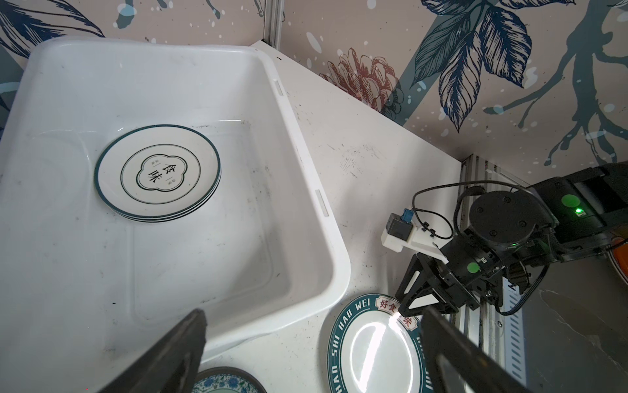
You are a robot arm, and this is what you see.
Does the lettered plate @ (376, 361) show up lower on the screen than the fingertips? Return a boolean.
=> True
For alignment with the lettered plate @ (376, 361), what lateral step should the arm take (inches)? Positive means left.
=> -4.0
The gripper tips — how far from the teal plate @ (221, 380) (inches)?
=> 11.0
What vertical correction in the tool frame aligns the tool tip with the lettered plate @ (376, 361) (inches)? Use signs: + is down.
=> 11.2
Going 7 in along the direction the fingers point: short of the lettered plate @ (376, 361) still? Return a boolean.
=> False
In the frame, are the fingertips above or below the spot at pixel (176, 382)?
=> Above
